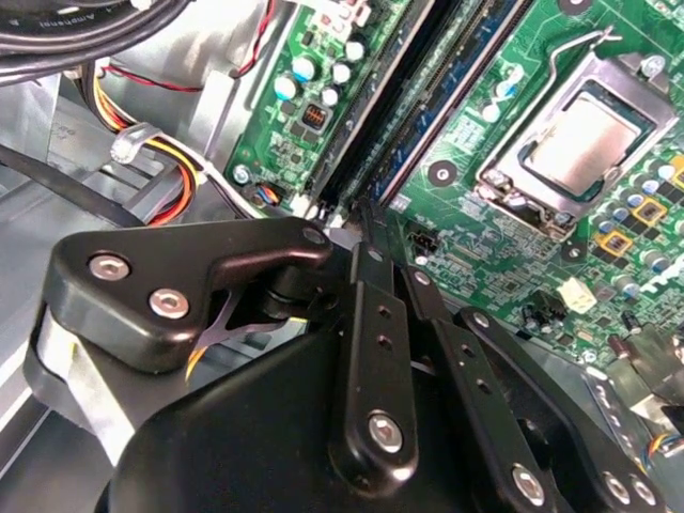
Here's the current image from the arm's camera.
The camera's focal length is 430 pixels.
depth excess of the point at (653, 197) over the point at (344, 338)	88 mm
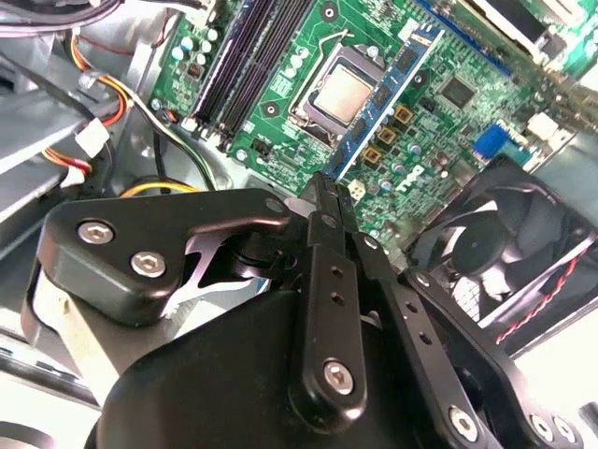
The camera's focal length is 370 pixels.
depth excess of the point at (228, 48) over the point at (78, 305)	162 mm
